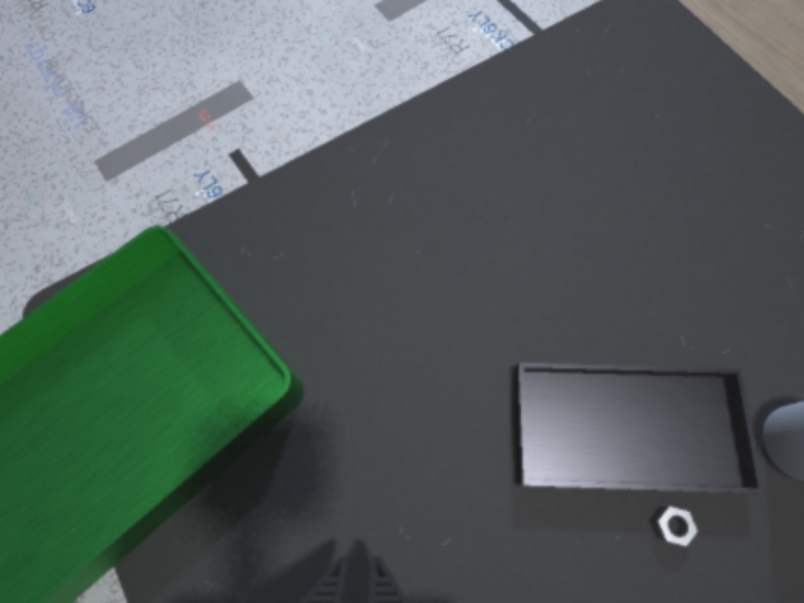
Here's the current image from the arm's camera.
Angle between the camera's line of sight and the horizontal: 70°
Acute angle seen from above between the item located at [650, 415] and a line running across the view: 2°
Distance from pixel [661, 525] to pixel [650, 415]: 4.4 cm
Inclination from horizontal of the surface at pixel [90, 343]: 0°
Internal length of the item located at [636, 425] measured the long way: 9.0 cm
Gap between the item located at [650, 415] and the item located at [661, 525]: 0.6 cm
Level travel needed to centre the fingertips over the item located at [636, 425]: 12.0 cm
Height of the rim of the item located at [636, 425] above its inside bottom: 0.9 cm
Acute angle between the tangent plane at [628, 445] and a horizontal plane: 0°
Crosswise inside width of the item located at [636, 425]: 4.6 cm
